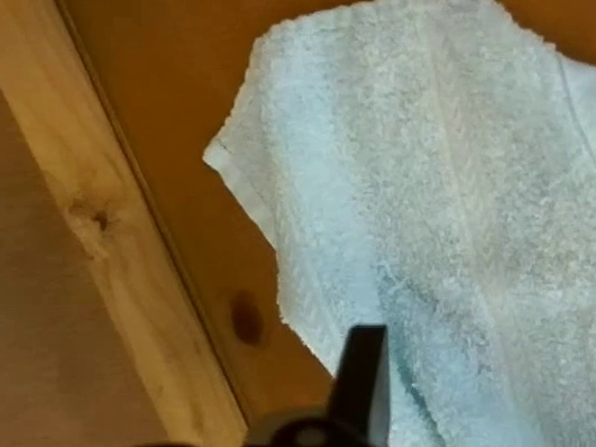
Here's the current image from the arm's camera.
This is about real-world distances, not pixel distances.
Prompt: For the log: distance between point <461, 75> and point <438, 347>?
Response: roughly 0.107 meters

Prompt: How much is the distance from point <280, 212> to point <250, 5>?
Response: roughly 0.084 meters

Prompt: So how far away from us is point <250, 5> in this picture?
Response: roughly 0.341 meters

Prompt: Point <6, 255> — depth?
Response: roughly 0.386 meters

